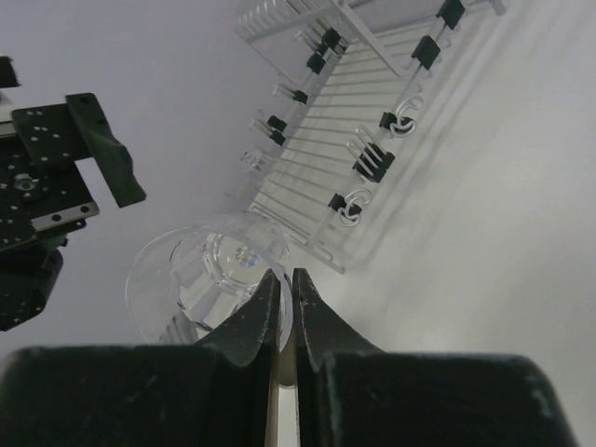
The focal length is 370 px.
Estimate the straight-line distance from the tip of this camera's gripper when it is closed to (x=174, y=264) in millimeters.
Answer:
57

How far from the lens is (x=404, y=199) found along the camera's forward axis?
1.524 ft

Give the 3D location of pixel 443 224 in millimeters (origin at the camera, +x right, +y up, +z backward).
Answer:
(162, 2, -403)

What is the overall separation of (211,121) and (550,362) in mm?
694

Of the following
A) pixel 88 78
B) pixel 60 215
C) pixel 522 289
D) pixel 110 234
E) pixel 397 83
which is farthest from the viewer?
pixel 110 234

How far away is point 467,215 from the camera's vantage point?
38.6 centimetres

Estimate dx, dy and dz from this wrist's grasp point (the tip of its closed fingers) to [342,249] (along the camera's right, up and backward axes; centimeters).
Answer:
(6.5, -1.1, -35.9)

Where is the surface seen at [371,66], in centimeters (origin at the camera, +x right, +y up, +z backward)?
(13.6, 29.7, -67.4)

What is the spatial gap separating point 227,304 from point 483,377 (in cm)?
15.4

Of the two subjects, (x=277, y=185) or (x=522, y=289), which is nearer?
(x=522, y=289)

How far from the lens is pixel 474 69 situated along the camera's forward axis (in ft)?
1.578

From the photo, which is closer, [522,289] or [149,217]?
[522,289]

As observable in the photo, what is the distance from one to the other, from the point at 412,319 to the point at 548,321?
12.3cm

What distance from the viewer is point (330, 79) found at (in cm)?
77.5

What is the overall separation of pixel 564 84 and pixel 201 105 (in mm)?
611

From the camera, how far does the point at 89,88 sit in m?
0.651

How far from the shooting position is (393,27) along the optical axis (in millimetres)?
657

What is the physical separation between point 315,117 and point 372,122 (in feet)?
0.608

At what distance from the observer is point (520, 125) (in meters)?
0.389

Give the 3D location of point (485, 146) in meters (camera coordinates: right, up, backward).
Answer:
(0.212, 0.090, -0.410)

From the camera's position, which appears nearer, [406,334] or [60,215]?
[60,215]

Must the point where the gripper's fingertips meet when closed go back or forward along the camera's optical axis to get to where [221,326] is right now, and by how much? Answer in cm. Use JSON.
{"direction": "back", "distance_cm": 6.1}

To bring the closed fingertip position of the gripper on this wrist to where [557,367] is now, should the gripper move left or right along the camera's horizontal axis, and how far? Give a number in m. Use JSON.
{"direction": "right", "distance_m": 0.196}

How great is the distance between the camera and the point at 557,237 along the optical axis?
1.016ft

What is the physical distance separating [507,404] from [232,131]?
80.4 centimetres

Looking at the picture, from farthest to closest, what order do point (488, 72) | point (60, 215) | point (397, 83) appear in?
1. point (397, 83)
2. point (488, 72)
3. point (60, 215)

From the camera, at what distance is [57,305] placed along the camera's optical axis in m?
0.720
